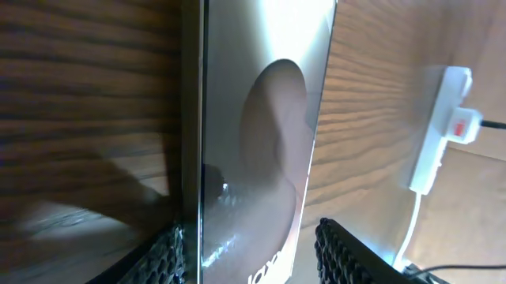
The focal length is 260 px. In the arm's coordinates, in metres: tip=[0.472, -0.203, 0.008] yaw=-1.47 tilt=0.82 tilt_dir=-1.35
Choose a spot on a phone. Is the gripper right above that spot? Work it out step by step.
Phone: pixel (257, 256)
Where the gripper would land: (240, 225)
Error right in the image ~ 0.010 m
Error up in the image ~ -0.024 m
Image right, in the arm's axes = (cos(yaw), sin(yaw)) = (cos(-1.47), sin(-1.47)) = (0.101, -0.995)
Image up, in the arm's axes = (-sin(yaw), cos(yaw)) = (0.995, 0.101)
Move = error right * image right + error up * image up = 0.010 * (0.101, -0.995) + (-0.024) * (0.995, 0.101) = (-0.023, -0.012) m
New position = tip + move = (0.472, -0.203) + (-0.023, -0.012) = (0.449, -0.215) m
Length of the move = sqrt((-0.023)**2 + (-0.012)**2) = 0.026 m
Lined up (within 0.02 m)? 0.026 >= 0.02, so no
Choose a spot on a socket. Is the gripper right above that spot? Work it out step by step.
Socket: pixel (437, 135)
Where the gripper would land: (240, 225)
Error right in the image ~ 0.407 m
Error up in the image ~ -0.063 m, ignoring height (the point only appears above the landing spot because of the viewpoint)
Image right, in the arm's axes = (cos(yaw), sin(yaw)) = (cos(-1.47), sin(-1.47)) = (0.101, -0.995)
Image up, in the arm's axes = (-sin(yaw), cos(yaw)) = (0.995, 0.101)
Move = error right * image right + error up * image up = 0.407 * (0.101, -0.995) + (-0.063) * (0.995, 0.101) = (-0.022, -0.411) m
New position = tip + move = (0.472, -0.203) + (-0.022, -0.411) = (0.450, -0.614) m
Length of the move = sqrt((-0.022)**2 + (-0.411)**2) = 0.412 m
Lined up (within 0.02 m)? 0.412 >= 0.02, so no
